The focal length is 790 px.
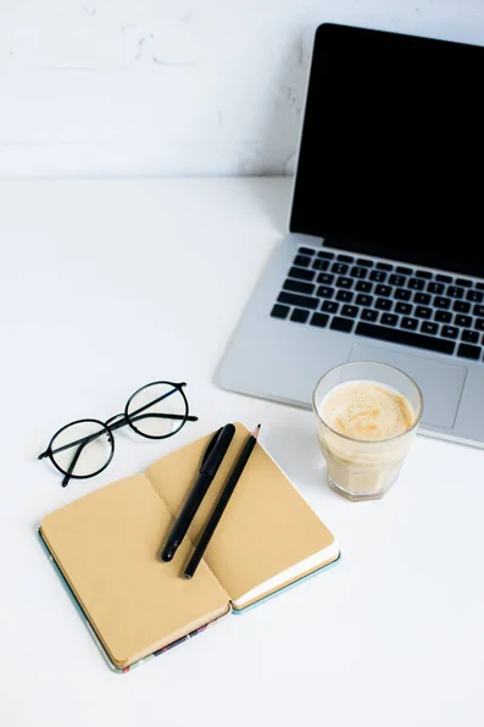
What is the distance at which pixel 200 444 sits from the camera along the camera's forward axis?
0.75 metres

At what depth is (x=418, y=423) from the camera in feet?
2.34

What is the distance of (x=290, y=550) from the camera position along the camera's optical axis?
68 centimetres

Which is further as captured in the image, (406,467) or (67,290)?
(67,290)

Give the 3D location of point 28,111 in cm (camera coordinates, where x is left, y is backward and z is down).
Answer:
(28, -104, -33)

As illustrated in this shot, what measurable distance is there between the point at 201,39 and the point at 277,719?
2.52ft

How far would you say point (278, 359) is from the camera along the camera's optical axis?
85 centimetres

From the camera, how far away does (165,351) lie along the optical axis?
87 cm

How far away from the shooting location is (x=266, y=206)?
106 centimetres

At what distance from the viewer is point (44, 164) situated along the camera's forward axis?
1.10 metres

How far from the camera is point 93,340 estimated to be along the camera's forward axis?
88 cm

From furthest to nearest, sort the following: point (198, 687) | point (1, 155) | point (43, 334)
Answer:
point (1, 155)
point (43, 334)
point (198, 687)

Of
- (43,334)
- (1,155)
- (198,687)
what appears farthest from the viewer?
(1,155)

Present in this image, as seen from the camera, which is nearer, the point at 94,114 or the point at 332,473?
the point at 332,473

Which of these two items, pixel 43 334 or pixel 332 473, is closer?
pixel 332 473

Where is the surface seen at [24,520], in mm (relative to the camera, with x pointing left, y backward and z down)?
(198, -722, 143)

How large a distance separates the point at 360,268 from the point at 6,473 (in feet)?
1.52

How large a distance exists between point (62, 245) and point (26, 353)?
19cm

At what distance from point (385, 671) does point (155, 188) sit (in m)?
0.71

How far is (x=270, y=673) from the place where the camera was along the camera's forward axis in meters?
0.63

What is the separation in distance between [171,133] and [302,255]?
0.27m

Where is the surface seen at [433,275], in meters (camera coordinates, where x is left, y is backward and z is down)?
(-0.23, -0.93, -0.10)

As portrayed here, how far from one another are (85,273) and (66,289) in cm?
4
